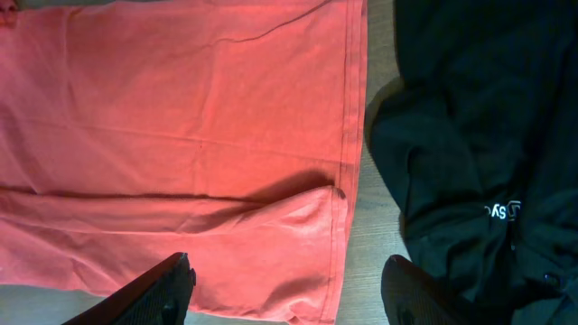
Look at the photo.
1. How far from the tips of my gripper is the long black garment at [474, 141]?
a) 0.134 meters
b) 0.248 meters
b) 0.248 meters
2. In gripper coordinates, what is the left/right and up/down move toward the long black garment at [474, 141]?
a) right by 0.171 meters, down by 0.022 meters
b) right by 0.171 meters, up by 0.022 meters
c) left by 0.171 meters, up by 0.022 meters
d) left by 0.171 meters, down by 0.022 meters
a) right by 0.171 meters, down by 0.022 meters
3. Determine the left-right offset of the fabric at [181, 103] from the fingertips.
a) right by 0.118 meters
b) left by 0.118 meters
b) left by 0.118 meters
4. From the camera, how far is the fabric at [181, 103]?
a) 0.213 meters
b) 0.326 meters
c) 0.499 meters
b) 0.326 meters
